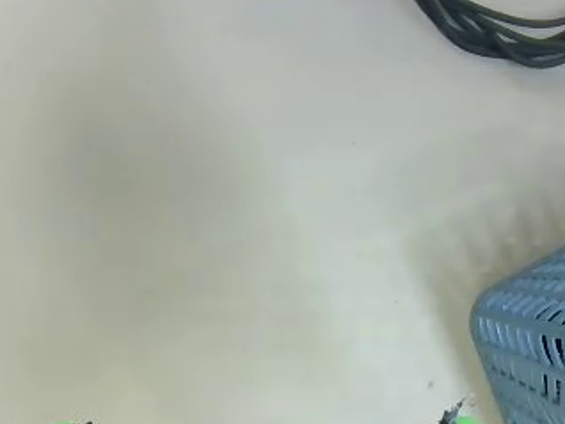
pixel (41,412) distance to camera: 299 mm.
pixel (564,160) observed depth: 328 mm.
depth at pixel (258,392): 309 mm.
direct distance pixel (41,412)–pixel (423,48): 270 mm.
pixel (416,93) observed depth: 321 mm.
